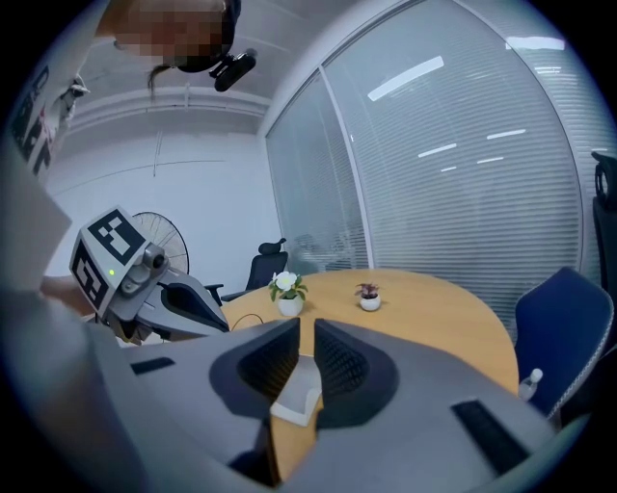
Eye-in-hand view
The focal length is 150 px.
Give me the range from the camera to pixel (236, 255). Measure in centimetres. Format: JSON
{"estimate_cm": 158.8}
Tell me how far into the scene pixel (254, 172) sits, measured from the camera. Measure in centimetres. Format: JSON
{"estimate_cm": 175.1}
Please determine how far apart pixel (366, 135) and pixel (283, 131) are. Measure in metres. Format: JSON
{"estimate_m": 1.059}
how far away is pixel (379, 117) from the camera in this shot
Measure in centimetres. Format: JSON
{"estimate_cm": 60.9}
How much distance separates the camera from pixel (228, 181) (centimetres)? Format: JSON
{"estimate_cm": 157.8}
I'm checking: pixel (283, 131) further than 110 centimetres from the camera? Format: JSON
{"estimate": true}
